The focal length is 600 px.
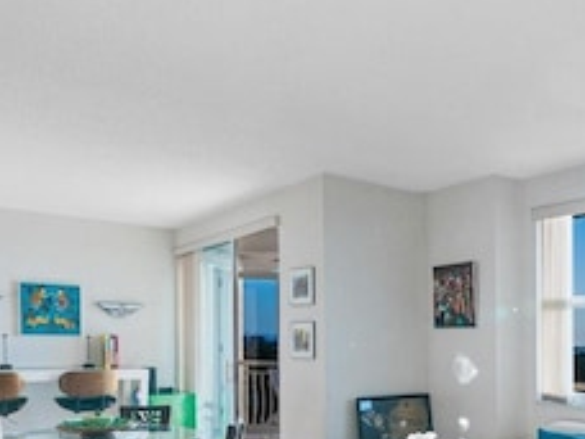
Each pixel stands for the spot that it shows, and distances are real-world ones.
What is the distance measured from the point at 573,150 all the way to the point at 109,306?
17.7 feet

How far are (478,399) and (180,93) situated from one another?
308cm

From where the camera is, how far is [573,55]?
2648 millimetres

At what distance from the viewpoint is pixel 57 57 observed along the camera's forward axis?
3.22 m

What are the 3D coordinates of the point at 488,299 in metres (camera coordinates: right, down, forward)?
(1.61, 0.64, 4.56)

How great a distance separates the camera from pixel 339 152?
4370 millimetres

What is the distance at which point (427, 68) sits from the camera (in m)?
2.94

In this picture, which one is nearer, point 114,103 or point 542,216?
point 114,103

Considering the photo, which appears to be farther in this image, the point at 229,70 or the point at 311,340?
the point at 311,340

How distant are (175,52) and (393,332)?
9.63 ft

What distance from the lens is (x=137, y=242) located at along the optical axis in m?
7.68

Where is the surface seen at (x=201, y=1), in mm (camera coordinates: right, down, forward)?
(-284, -785, 2571)

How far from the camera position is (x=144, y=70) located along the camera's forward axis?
3.27m

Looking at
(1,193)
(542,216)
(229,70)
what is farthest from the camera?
(1,193)

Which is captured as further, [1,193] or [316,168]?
[1,193]

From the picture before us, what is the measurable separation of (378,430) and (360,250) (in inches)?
58.5

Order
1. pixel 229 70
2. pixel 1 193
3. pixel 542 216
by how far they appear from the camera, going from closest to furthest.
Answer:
pixel 229 70, pixel 542 216, pixel 1 193

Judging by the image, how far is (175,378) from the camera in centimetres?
754

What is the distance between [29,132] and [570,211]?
12.2 ft

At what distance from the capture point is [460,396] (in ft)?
15.4

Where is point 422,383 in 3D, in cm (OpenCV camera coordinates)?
(118, 148, 507)

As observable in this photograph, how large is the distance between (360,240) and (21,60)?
2605 millimetres

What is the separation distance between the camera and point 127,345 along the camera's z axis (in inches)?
292
